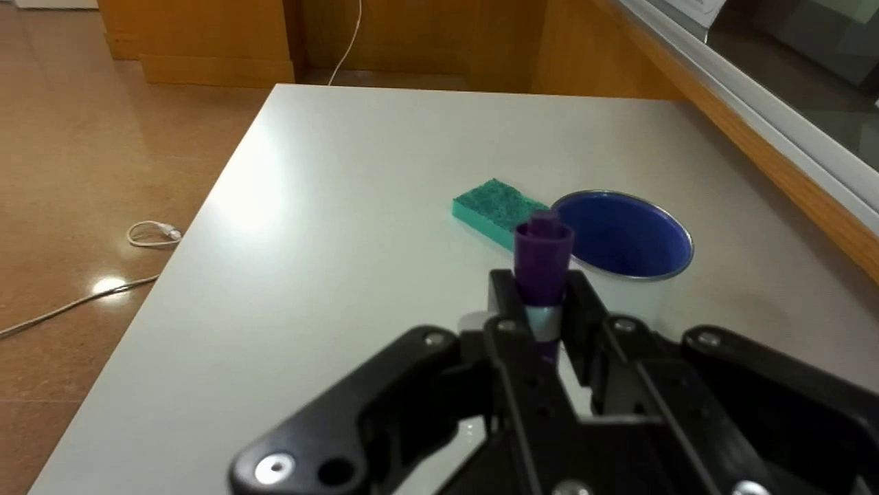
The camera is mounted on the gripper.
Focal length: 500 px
Input: i want the cup at column 633, row 243 where the green sponge at column 492, row 207 is. how far left/right, up/down and forward/back in camera terms? I need it in m.
Output: left: 0.103, up: 0.036, forward: 0.093
Input: With respect to the purple cap at column 544, row 236, where is the green sponge at column 492, row 207 in depth from the camera: closer or farther?
Output: farther
Input: Is the purple cap at column 544, row 236 slimmer than 0.04 meters? (Y/N)
Output: Y
